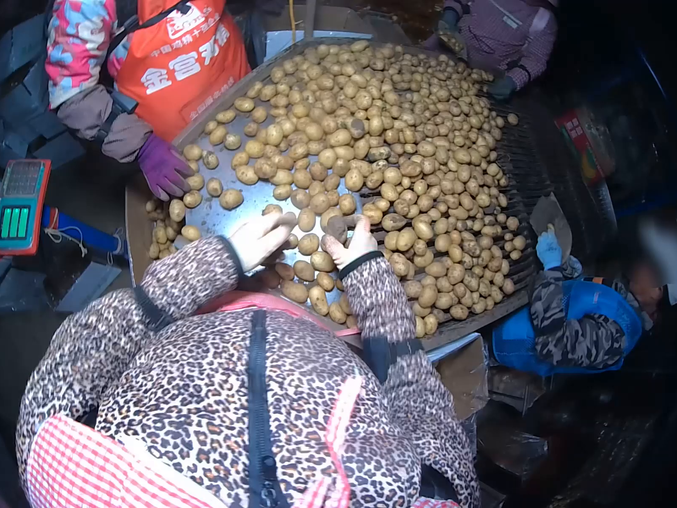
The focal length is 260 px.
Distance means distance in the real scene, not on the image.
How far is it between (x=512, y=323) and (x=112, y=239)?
4.682ft

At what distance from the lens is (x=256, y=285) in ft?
1.708

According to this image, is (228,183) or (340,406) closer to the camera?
(340,406)

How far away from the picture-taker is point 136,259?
556 mm

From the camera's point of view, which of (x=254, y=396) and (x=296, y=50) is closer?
(x=254, y=396)

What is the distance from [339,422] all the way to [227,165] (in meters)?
0.608

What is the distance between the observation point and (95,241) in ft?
2.072

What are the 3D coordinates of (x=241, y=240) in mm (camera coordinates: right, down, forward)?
(-132, -19, 341)

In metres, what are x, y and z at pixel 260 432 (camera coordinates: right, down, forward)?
(-0.049, 0.118, 0.137)

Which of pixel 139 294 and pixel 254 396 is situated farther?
pixel 139 294

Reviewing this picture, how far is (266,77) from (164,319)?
2.247ft

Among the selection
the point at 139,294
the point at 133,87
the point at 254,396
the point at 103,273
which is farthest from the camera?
the point at 103,273

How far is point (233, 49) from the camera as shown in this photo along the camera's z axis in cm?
50.7

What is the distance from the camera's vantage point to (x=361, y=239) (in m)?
0.409

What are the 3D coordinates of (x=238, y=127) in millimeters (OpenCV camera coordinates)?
(-260, -340, 600)

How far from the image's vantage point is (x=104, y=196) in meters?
0.821

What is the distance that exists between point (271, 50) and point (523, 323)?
1.273m

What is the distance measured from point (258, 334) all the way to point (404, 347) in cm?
23.0

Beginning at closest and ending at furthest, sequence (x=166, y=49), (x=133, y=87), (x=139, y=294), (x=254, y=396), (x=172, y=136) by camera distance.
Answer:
(x=254, y=396) < (x=139, y=294) < (x=166, y=49) < (x=133, y=87) < (x=172, y=136)

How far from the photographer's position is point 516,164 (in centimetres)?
81.4

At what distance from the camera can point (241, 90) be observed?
0.574 metres

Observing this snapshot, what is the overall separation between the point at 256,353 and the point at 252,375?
25mm

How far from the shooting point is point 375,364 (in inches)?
13.45
